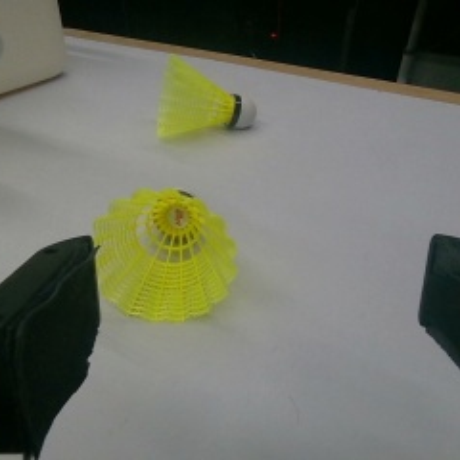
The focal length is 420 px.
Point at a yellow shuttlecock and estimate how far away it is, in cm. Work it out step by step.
Position in the image: (165, 263)
Opposite edges: (165, 190), (165, 319)
Span in the image = 319 - 190 = 129 px
Physical span: about 6.2 cm
Depth = focal length * physical span / span in the image = 420 * 6.2 / 129 = 20.2 cm
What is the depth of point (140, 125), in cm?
36.3
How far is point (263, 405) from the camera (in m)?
0.16
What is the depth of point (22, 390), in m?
0.06
